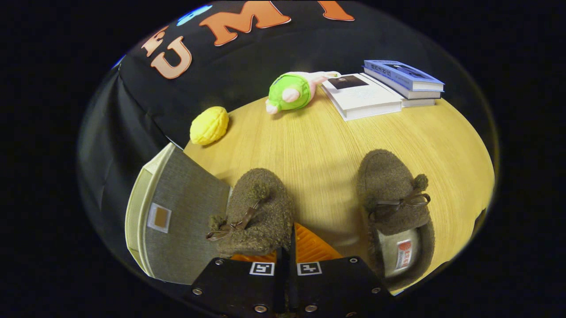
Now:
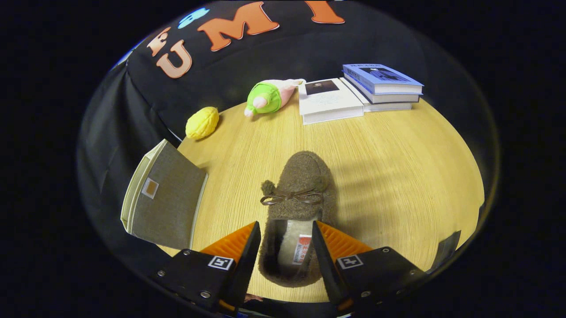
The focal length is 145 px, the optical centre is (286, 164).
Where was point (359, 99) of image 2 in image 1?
[393, 94]
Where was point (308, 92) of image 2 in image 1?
[336, 86]
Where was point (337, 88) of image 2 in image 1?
[365, 83]
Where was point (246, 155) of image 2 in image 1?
[282, 159]
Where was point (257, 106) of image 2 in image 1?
[287, 99]
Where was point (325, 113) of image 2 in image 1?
[368, 107]
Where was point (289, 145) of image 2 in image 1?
[338, 144]
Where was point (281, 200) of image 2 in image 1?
[400, 212]
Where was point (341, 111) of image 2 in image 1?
[383, 106]
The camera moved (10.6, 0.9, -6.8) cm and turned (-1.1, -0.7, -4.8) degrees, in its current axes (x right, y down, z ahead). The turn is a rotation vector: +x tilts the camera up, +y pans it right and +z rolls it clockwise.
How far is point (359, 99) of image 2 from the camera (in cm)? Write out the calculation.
Match in image 1: (393, 94)
Lens distortion: too large to triangulate
Estimated depth: about 31.9 cm
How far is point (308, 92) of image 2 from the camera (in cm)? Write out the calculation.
Match in image 1: (336, 86)
Lens distortion: too large to triangulate
Estimated depth: about 41.8 cm
